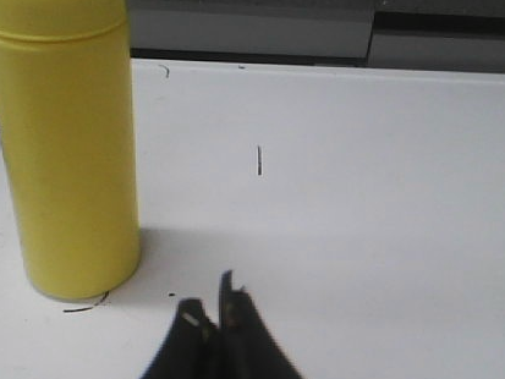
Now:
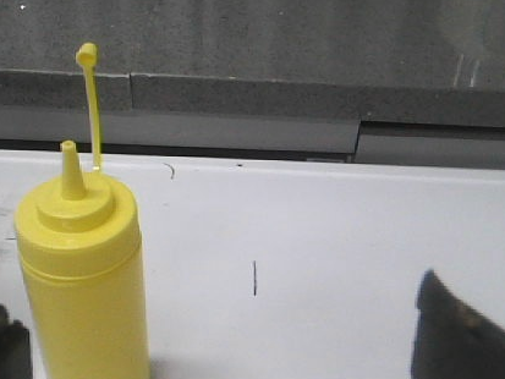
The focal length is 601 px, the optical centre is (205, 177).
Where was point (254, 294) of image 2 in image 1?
[259, 173]
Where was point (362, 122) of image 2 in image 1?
[376, 16]
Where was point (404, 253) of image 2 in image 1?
[426, 141]
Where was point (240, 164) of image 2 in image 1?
[242, 67]
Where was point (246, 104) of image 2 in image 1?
out of view
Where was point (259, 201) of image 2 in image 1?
[264, 95]
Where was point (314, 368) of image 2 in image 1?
[329, 239]
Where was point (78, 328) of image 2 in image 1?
[50, 120]
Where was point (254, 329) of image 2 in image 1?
[260, 203]
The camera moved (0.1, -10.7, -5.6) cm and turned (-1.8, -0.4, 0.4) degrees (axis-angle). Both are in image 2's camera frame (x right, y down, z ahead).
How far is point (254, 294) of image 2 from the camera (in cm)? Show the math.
Match in image 1: (259, 173)
Lens distortion: small
Without the rotation = (259, 173) rotated by (1.8, 0.4, -0.4) degrees = (263, 154)
Parallax in y = 154 - 294 = -140 px
Pixels from centre = 154 - 177 = -23 px
Depth = (focal length × move down - pixels from centre × move ahead) / parallax = (601 × (-10.7) - (-23) × (-5.6)) / (-140) = (-6430.7 - 128.8) / (-140) = -6559.5 / (-140) = 46.9 cm
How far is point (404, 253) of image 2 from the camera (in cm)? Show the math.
Match in image 1: (426, 141)
Lens distortion: small
Without the rotation = (426, 141) rotated by (1.8, 0.4, -0.4) degrees = (431, 120)
Parallax in y = 120 - 253 = -133 px
Pixels from centre = 120 - 177 = -57 px
Depth = (focal length × move down - pixels from centre × move ahead) / parallax = (601 × (-10.7) - (-57) × (-5.6)) / (-133) = (-6430.7 - 319.2) / (-133) = -6749.9 / (-133) = 50.8 cm
